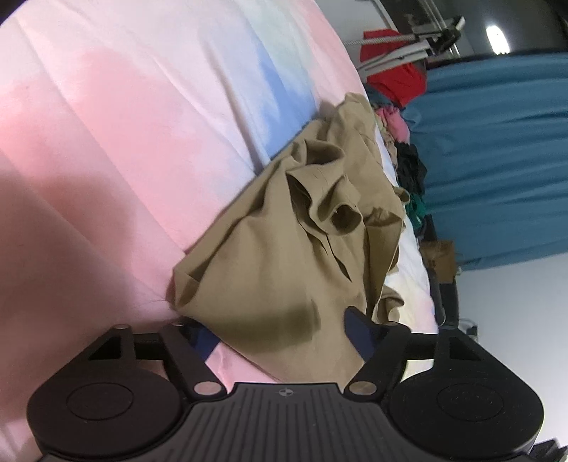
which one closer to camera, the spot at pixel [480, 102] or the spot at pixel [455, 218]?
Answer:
spot at pixel [480, 102]
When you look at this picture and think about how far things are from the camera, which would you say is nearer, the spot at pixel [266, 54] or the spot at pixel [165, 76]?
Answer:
spot at pixel [165, 76]
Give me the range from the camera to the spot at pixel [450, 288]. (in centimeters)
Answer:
168.5
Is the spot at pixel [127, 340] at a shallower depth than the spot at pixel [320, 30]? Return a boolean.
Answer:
true
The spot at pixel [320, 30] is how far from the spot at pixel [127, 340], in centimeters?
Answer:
54.3
